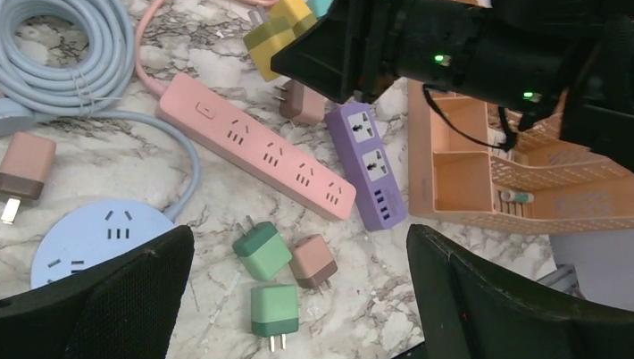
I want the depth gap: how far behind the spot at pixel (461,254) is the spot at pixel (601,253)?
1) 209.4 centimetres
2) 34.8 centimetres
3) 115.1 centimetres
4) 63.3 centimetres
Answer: 4)
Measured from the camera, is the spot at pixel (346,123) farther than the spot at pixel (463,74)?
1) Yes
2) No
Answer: 1)
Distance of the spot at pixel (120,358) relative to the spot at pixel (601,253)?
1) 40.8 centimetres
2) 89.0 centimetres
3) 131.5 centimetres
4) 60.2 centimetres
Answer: 2)
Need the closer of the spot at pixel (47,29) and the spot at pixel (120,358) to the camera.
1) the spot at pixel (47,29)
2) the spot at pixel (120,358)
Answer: 2)
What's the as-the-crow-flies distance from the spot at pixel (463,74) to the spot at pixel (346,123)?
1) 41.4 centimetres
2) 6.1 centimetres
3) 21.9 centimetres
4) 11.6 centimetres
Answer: 3)
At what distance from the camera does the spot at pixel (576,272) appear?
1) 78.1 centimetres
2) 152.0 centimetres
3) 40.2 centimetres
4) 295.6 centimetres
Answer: 1)
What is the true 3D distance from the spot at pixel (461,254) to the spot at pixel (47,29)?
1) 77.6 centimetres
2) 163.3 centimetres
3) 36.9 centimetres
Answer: 3)
